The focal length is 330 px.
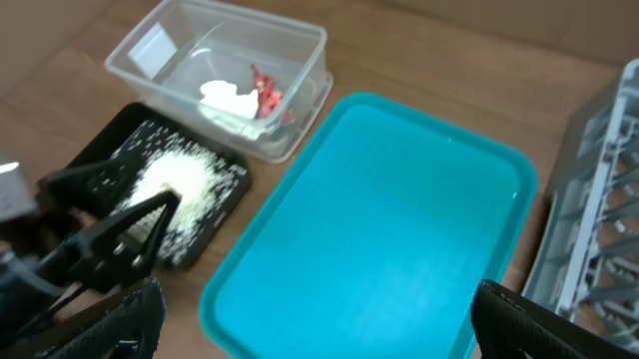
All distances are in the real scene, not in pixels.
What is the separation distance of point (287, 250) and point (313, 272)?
0.046 metres

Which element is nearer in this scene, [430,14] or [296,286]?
[296,286]

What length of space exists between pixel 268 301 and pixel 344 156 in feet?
0.750

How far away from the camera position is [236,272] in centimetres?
43.1

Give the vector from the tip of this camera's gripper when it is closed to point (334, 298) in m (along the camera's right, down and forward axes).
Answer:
(0.023, 0.114, 0.304)

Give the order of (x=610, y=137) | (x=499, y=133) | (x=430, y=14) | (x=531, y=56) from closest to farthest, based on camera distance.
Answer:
(x=610, y=137), (x=499, y=133), (x=531, y=56), (x=430, y=14)

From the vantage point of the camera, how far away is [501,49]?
0.535 m

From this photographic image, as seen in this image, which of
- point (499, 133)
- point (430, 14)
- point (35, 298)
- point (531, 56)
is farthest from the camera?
point (430, 14)

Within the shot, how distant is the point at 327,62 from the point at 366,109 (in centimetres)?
12.9

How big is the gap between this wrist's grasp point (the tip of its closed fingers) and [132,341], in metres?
0.049

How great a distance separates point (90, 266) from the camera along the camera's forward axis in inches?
9.95

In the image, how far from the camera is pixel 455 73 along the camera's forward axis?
1.731 feet

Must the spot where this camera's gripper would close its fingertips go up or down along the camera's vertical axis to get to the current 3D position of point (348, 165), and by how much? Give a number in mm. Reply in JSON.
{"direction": "up", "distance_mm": 54}

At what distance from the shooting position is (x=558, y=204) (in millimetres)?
370

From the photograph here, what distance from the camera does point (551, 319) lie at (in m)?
0.068

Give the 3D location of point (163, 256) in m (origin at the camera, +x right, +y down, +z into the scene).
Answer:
(-0.213, 0.110, 0.448)

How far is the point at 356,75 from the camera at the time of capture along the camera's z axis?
55.3cm

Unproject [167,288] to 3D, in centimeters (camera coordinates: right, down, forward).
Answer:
(-20.2, 15.0, 43.6)

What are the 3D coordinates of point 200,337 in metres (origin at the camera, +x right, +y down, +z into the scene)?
(-0.146, 0.200, 0.403)

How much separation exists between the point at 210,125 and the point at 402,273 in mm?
345

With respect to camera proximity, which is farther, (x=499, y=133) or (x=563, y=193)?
(x=499, y=133)

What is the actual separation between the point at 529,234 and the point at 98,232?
0.456 meters

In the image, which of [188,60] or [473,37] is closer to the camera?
[473,37]

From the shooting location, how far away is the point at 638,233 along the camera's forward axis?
35.4cm

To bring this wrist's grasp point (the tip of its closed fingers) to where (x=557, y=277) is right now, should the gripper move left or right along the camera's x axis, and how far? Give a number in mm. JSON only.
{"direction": "right", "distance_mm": 232}

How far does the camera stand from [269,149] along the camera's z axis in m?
0.489

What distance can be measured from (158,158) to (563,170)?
0.584 metres
